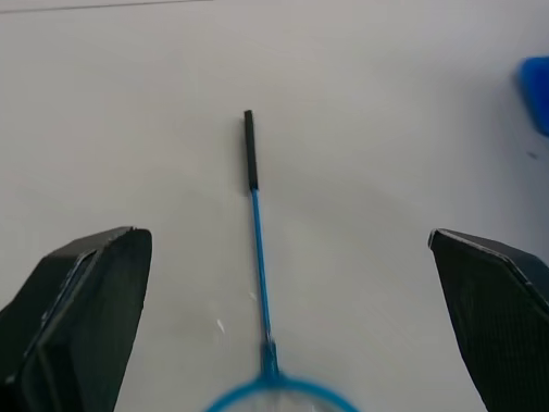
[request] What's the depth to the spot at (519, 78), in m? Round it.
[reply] ~0.23 meters.
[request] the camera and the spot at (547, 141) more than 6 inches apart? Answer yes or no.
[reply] Yes.
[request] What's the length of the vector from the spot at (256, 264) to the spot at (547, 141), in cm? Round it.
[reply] ~16 centimeters.
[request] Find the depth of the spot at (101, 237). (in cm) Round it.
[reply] ~8 centimeters.
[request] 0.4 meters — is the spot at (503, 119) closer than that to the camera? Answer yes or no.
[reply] Yes.
